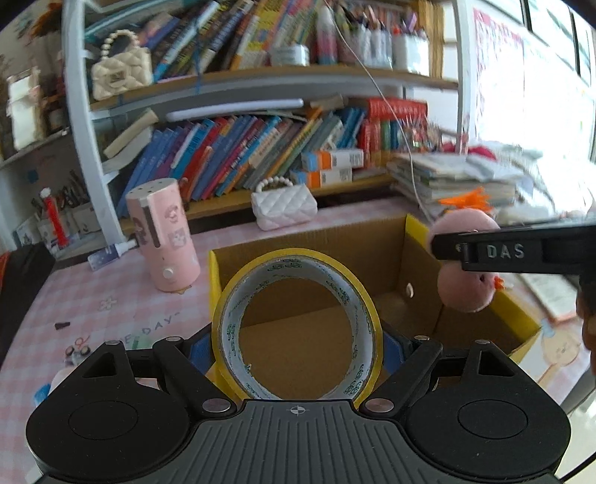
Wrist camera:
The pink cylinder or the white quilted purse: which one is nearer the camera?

the pink cylinder

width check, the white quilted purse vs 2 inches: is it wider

yes

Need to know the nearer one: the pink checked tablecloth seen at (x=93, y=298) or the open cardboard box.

the open cardboard box

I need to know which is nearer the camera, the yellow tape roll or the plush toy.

the yellow tape roll

